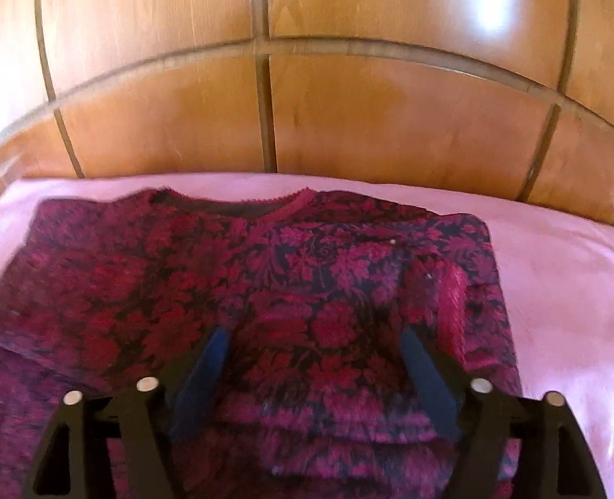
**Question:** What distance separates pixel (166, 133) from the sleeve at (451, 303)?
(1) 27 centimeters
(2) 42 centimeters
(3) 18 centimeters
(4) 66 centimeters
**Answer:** 2

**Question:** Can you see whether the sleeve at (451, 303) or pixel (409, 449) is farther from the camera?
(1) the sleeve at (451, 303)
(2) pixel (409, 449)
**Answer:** 1

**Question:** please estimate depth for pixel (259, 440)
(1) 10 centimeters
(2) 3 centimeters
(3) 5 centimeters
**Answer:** 1

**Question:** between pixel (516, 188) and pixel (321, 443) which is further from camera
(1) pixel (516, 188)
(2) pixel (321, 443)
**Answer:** 1

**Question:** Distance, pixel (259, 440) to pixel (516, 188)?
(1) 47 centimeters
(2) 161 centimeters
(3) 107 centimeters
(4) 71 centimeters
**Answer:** 1

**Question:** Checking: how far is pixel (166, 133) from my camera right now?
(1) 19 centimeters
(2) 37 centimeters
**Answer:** 2

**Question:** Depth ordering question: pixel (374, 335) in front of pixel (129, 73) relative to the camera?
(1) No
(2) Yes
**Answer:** 2

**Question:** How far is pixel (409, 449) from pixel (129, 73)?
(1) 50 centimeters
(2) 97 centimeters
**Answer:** 1

